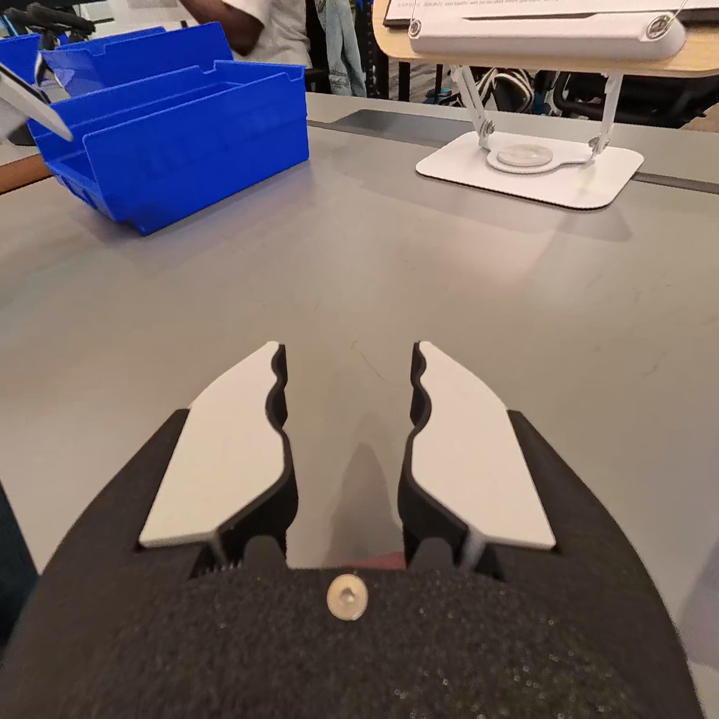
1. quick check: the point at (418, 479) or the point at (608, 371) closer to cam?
the point at (418, 479)
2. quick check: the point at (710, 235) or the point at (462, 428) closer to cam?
the point at (462, 428)
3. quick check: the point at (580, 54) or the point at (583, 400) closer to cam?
the point at (583, 400)
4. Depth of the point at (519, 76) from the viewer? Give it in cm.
178.6 centimeters
